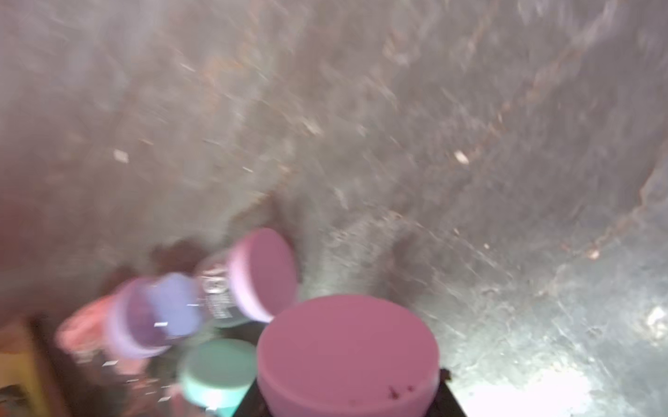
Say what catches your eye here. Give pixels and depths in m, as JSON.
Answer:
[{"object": "mauve-pink plastic cap", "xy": [348, 358], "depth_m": 0.070}]

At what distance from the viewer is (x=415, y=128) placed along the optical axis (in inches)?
6.12

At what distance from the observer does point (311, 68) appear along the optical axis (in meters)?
0.176

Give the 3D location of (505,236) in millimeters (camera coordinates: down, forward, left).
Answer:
(12, 142, -78)

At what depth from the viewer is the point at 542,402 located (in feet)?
0.453

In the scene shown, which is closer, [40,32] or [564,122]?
[564,122]

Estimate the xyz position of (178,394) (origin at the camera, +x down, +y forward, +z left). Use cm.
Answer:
(10.8, 20.4, 9.7)

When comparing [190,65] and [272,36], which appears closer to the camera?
[272,36]

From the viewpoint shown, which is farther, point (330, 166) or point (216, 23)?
point (216, 23)

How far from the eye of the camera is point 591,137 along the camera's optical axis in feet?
0.420

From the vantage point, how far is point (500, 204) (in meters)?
0.142

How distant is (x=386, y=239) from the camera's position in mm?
163

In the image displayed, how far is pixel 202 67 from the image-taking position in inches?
8.11

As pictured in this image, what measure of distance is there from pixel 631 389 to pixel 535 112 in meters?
0.112

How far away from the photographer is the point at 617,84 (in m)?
0.124

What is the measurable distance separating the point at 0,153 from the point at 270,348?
37.8cm

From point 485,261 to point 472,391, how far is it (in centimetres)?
5.7

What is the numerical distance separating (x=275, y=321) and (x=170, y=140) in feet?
0.597
